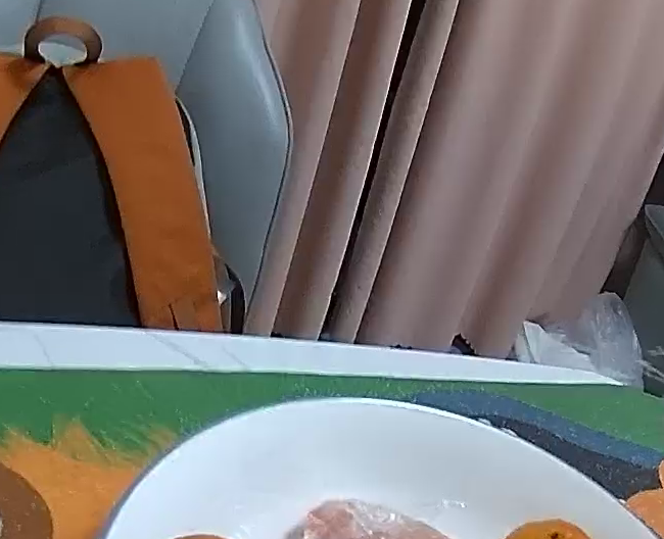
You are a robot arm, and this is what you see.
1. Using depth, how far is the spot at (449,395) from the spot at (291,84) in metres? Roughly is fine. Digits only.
1.19
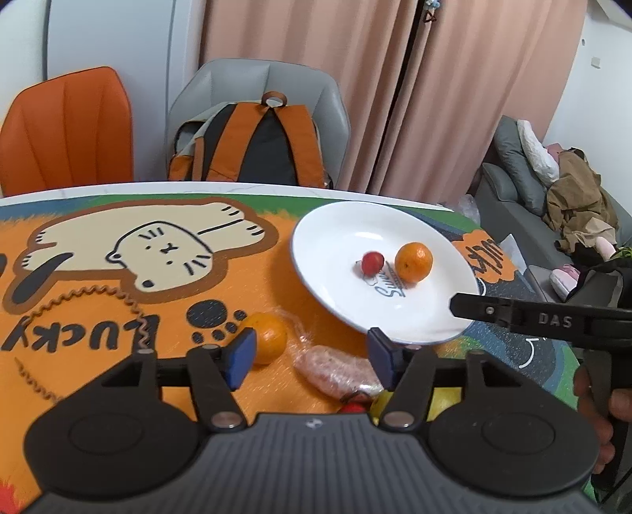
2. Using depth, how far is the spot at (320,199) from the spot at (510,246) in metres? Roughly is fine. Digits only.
1.55
